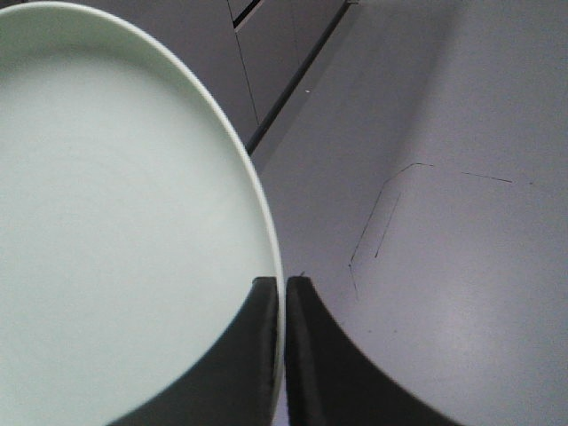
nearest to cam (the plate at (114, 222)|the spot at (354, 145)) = plate at (114, 222)
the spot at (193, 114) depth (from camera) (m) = 0.17
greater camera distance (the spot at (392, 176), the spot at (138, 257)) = spot at (392, 176)
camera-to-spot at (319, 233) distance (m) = 1.32
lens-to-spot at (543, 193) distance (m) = 1.27
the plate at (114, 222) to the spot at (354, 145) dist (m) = 1.45
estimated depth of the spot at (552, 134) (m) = 1.42
